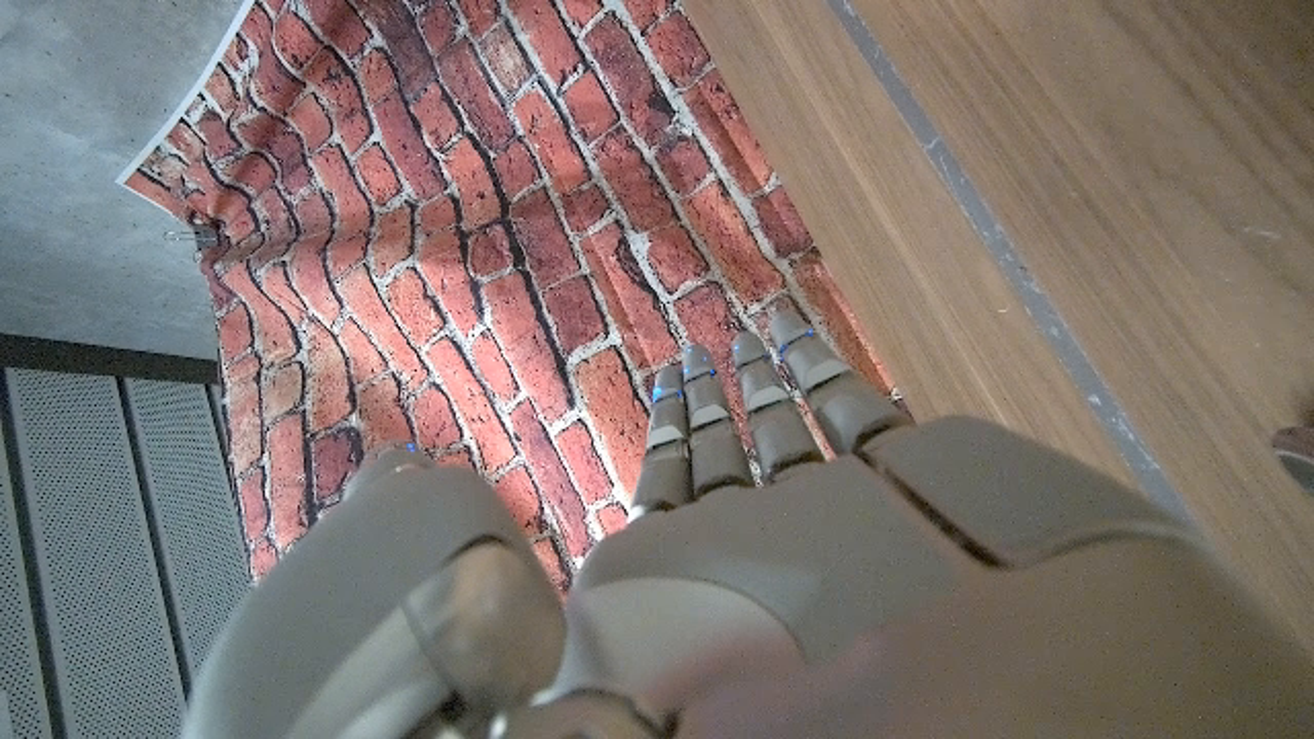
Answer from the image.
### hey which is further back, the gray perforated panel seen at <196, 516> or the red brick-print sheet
gray perforated panel

